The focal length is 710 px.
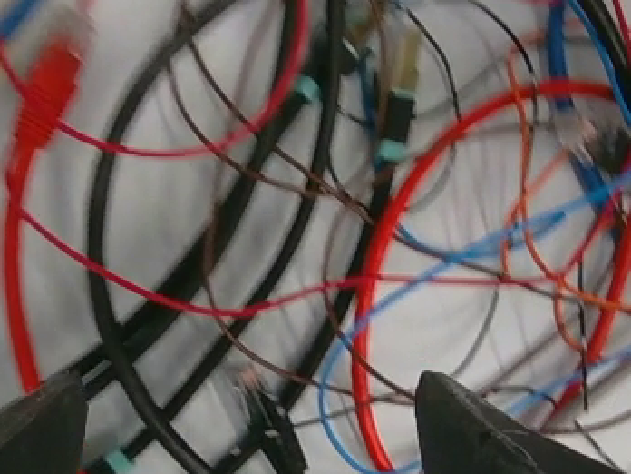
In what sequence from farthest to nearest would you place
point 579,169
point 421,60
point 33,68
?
point 579,169
point 421,60
point 33,68

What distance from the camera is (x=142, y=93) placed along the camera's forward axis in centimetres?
20.4

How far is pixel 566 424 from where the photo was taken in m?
0.278

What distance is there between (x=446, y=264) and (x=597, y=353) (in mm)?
70

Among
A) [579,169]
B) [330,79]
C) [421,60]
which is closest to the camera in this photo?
[330,79]

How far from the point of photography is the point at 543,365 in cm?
27.4

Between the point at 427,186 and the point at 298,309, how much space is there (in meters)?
0.063

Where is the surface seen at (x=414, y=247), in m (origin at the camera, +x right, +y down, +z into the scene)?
(0.034, 0.004, 0.252)

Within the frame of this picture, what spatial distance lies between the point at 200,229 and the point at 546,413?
0.152m

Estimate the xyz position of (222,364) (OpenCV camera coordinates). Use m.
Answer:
(-0.032, 0.043, 0.235)

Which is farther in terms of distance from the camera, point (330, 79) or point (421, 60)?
point (421, 60)

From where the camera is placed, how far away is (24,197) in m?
0.197

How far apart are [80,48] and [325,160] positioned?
0.082 meters

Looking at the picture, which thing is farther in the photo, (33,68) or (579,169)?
(579,169)

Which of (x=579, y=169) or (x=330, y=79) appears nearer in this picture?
(x=330, y=79)

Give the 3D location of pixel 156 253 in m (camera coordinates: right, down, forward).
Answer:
(-0.052, 0.005, 0.228)

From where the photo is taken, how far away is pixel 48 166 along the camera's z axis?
218 mm

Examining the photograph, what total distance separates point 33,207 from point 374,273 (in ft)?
0.363

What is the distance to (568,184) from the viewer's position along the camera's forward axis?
27.3 cm

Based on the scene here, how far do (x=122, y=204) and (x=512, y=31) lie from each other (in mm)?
149

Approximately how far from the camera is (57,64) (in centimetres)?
20.5

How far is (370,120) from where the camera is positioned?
242mm

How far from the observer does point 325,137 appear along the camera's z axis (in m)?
0.228
